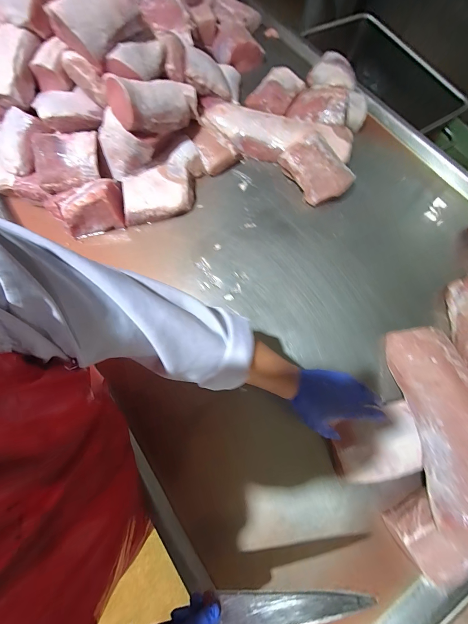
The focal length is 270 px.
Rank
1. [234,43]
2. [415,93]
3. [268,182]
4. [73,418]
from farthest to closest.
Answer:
[415,93] → [234,43] → [268,182] → [73,418]

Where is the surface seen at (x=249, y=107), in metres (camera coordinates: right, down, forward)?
(0.046, -0.618, 0.798)

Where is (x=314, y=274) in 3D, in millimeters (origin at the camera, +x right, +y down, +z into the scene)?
(215, -101, 713)

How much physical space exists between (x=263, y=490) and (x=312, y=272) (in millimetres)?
520

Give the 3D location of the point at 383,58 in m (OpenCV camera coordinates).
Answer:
(0.706, -1.203, 1.250)

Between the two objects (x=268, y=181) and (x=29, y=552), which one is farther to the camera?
(x=268, y=181)

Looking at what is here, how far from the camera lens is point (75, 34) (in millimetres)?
579

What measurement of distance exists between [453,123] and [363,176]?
0.82 meters

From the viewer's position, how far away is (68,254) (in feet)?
0.82

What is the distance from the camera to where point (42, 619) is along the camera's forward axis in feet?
0.67

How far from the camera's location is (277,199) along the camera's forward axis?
2.446 ft

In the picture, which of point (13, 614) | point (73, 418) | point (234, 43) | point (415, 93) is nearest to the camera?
point (13, 614)

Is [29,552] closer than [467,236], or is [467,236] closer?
[29,552]

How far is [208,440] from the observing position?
57.7 centimetres

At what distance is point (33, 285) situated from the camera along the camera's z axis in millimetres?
203

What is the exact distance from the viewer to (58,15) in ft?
1.80

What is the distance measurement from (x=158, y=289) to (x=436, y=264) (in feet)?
2.38

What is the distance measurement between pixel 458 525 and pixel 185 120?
3.380 ft

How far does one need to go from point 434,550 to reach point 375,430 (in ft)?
0.67

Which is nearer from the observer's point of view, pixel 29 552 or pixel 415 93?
pixel 29 552

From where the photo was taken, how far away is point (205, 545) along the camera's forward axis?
505 mm

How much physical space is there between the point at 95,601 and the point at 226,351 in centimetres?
27.9

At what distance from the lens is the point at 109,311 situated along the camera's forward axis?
0.27 metres
